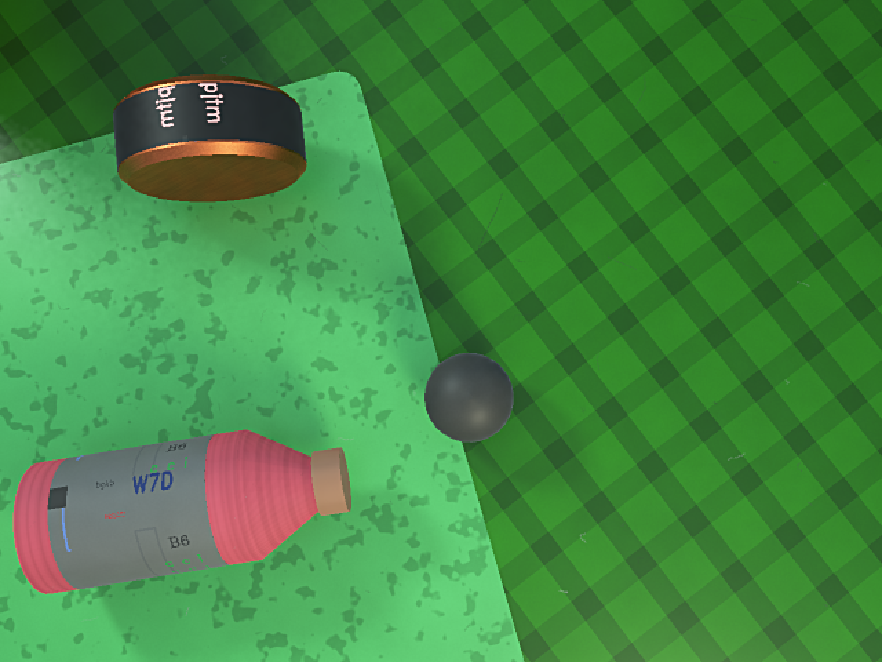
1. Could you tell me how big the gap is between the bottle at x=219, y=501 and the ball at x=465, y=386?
44 mm.
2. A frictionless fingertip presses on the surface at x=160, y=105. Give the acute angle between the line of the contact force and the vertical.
14°.
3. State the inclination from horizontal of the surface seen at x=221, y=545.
38°.
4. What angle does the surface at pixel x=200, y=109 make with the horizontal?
9°.
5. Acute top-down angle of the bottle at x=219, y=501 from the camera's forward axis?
82°.
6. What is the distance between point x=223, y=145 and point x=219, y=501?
151 mm.
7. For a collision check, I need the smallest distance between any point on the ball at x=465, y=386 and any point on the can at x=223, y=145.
112 mm.
